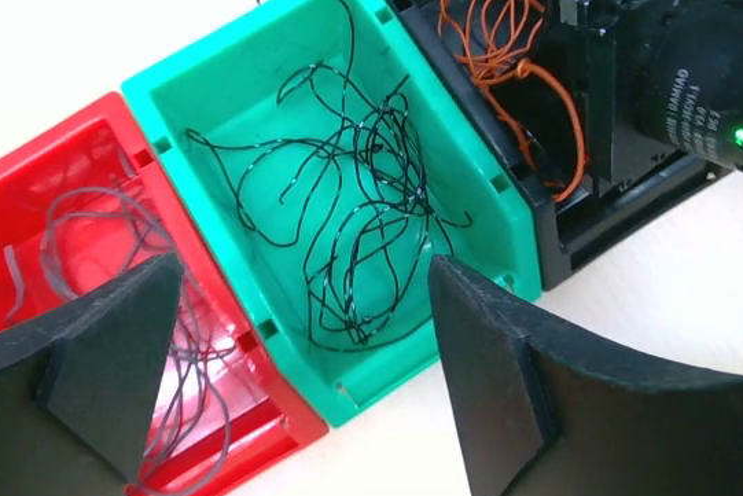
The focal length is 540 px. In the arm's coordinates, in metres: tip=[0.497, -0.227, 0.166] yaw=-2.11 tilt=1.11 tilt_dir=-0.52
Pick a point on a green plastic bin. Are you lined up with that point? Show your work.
Green plastic bin: at (214, 88)
Spot straight below the gripper: (323, 292)
Gap right in the picture ≈ -0.050 m
Gap up in the picture ≈ 0.096 m
Picture right, in the arm's axes = (cos(yaw), sin(yaw)) = (cos(-2.11), sin(-2.11)) = (-0.513, -0.858)
Picture up, in the arm's axes = (-sin(yaw), cos(yaw)) = (0.858, -0.513)
Move = gap right · picture right + gap up · picture up = -0.050 · (-0.513, -0.858) + 0.096 · (0.858, -0.513) = (0.108, -0.006) m
New position = tip + move = (0.497, -0.227) + (0.108, -0.006) = (0.605, -0.233) m
Length of the move = √(0.108² + (-0.006)²) = 0.108 m
Lined up (within 0.02 m)? 0.108 ≥ 0.02, so no
